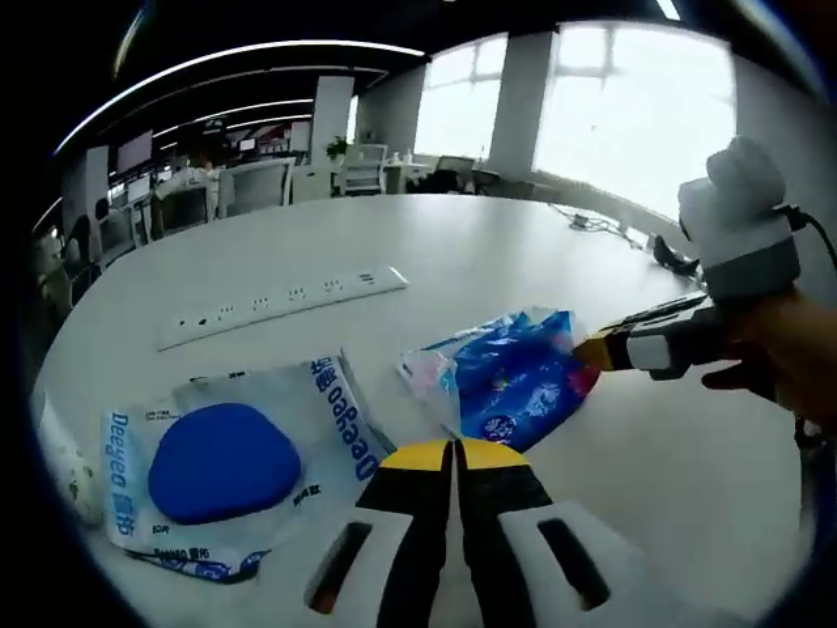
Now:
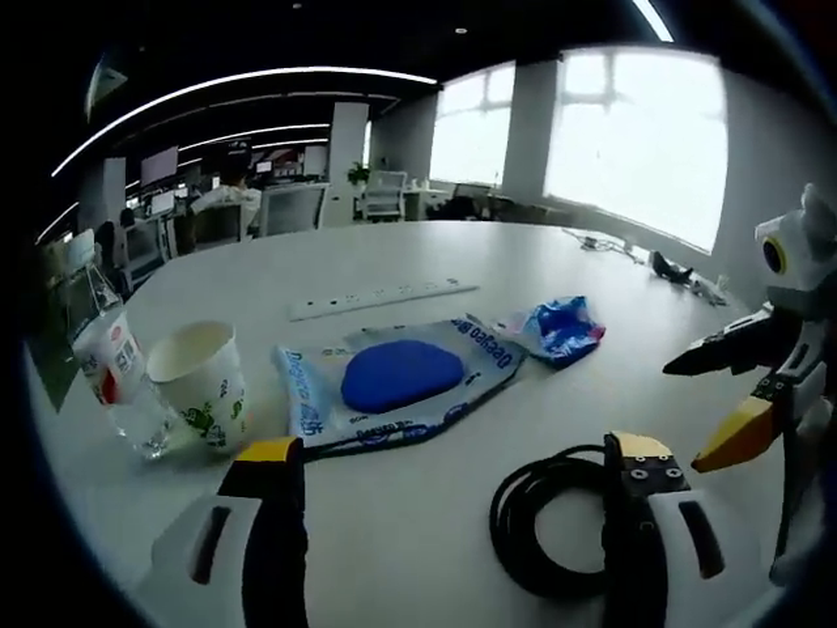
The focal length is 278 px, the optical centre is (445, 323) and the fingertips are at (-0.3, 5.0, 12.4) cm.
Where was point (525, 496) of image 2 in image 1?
out of view
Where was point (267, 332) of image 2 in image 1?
[127, 372]
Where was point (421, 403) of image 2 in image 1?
[228, 523]
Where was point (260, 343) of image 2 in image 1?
[113, 389]
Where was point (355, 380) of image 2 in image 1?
[161, 469]
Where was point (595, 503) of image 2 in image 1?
out of view
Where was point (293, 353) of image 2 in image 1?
[120, 416]
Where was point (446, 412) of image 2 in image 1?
[244, 559]
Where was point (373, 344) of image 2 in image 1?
[198, 407]
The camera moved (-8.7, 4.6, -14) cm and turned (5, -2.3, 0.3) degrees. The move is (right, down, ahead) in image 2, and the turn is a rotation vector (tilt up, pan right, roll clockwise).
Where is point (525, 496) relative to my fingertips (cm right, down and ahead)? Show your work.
Same point in image 1: out of view, so can't triangulate
Estimated depth ≈ 14.3 cm
Right of the camera ≈ 4.9 cm
Down from the camera ≈ 10.7 cm
Offset = (right, down, depth) - fingertips = (4.9, 10.7, 14.3) - (-0.3, 5.0, 12.4) = (5.2, 5.7, 1.9) cm
Between the fingers? no
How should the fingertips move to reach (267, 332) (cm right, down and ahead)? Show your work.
Same point in image 1: (127, 372)
Lens distortion: too large to triangulate
Estimated depth ≈ 27.9 cm
Right of the camera ≈ -21.1 cm
Down from the camera ≈ 1.2 cm
Offset = (right, down, depth) - fingertips = (-21.1, 1.2, 27.9) - (-0.3, 5.0, 12.4) = (-20.8, -3.8, 15.5) cm
Between the fingers? no
